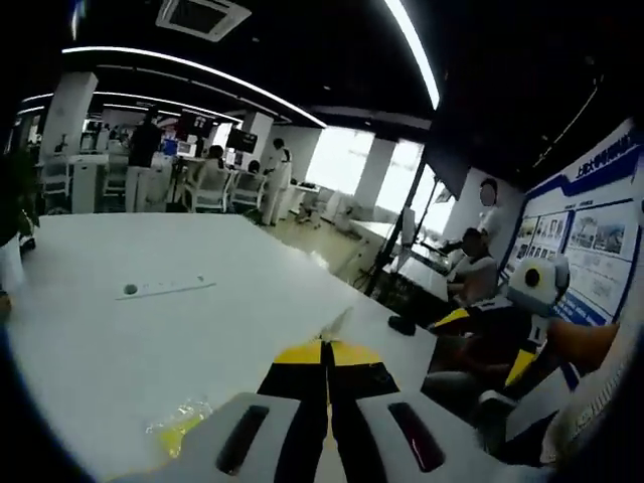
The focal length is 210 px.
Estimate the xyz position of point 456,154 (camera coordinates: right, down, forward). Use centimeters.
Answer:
(56.6, -38.0, 74.7)

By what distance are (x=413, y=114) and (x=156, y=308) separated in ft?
14.73

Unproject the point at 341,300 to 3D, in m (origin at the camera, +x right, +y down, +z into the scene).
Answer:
(0.051, 0.194, 0.688)

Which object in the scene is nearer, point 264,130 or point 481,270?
point 481,270

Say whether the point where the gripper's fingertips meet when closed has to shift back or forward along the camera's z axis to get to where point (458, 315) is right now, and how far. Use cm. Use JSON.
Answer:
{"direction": "forward", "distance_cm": 7.9}

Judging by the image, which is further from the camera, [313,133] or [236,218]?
[313,133]

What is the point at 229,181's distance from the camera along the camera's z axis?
2.51m

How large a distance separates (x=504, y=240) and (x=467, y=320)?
15.511 ft

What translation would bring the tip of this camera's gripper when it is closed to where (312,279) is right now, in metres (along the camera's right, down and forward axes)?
(-0.048, 0.086, 0.643)

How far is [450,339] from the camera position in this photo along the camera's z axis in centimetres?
97.3

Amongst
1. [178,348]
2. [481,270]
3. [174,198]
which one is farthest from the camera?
[174,198]

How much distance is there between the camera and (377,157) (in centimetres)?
493.8

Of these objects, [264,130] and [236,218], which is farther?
[264,130]

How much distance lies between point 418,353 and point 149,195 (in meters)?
3.26

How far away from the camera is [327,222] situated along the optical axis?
5604 mm

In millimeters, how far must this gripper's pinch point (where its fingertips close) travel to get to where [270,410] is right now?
79

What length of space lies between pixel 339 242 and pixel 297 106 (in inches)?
135.10

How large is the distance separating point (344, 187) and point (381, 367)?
18.067 feet

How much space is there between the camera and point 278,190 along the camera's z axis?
3.71 metres

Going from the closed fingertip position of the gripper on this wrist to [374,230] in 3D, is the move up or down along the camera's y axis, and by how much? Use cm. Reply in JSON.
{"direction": "up", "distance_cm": 16.8}

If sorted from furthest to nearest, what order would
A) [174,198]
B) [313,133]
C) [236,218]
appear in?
1. [313,133]
2. [174,198]
3. [236,218]

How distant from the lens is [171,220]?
2.569 feet

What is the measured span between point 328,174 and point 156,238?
17.493 ft

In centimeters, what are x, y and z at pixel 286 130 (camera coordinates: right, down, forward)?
(-129.0, -358.5, 612.5)

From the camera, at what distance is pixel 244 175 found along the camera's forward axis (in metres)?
2.93

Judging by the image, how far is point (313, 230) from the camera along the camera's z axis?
14.942 ft

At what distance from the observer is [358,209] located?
4.96 meters
